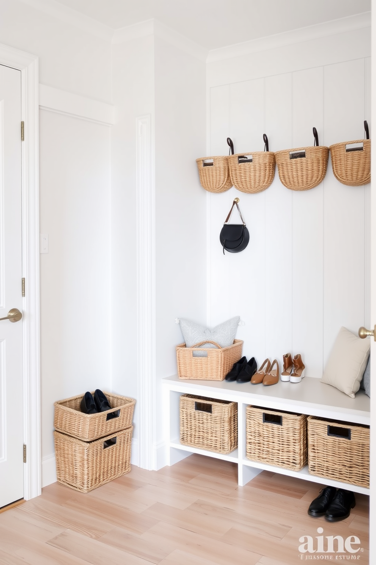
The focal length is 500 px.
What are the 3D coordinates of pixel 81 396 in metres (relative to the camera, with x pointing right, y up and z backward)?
(-0.63, -0.67, -2.96)

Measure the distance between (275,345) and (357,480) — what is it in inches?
37.8

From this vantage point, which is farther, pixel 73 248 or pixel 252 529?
pixel 73 248

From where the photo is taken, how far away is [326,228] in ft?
9.73

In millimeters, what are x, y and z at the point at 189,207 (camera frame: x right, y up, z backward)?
(9, 485, -3240)

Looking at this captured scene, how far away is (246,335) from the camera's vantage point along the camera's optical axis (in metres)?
3.30

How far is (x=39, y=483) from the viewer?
8.69 feet

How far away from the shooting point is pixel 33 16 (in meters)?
2.58

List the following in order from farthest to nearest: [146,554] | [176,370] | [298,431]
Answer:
1. [176,370]
2. [298,431]
3. [146,554]

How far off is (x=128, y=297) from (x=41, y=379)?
0.69 metres

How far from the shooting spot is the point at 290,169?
2.92 metres

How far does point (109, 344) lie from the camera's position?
3.15 m

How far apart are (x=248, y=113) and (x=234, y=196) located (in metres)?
0.53

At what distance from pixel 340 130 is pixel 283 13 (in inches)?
27.9

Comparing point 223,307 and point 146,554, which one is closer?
point 146,554

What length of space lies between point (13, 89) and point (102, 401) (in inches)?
68.6

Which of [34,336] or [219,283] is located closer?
[34,336]

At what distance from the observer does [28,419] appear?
261 cm

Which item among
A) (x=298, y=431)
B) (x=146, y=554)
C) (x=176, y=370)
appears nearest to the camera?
(x=146, y=554)

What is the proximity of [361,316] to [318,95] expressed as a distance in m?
1.31

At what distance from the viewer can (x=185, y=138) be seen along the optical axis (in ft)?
10.4

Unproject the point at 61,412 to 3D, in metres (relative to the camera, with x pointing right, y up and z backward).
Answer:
(-0.69, -0.70, -2.73)

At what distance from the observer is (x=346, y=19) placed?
2801 millimetres
